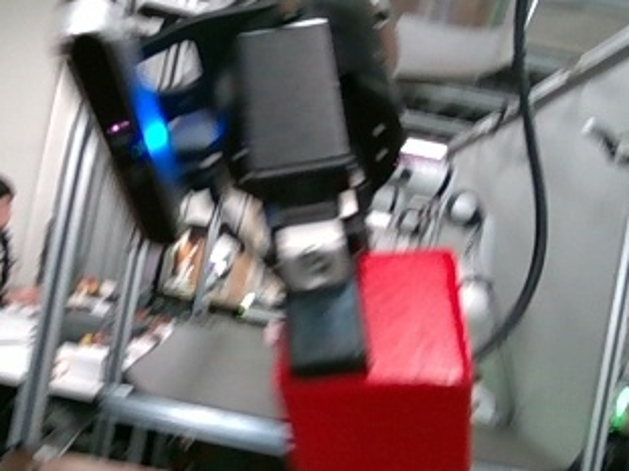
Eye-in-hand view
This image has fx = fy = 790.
> Distance of the red block near (379,366) relative to the point at (363,229)? Round it. Reply in plain English.
approx 6 cm
> The point at (183,415) and the red block near (379,366): which is further from the camera? Reply in plain English.
The point at (183,415) is farther.
> Of the point at (181,405) and the point at (363,229), which sits deeper in the scene? Reply in plain English.
The point at (181,405) lies farther out.
> How much is the distance from the point at (383,9) to the point at (183,415)? Round it. Reply in plain English.
roughly 152 cm
> Which of the point at (460,381) and the point at (383,9) is the camera farther from? Reply in plain English.
I'd go with the point at (383,9).
> The point at (330,124): less than 22 cm from camera?
No.
> What distance separates the point at (181,405) from the point at (330,124)? Round it. Reply in plain English.
It's about 159 cm.
> Please give distance of the point at (166,237) from the point at (460,381). Round it. Reply in plain English.
It's about 14 cm.
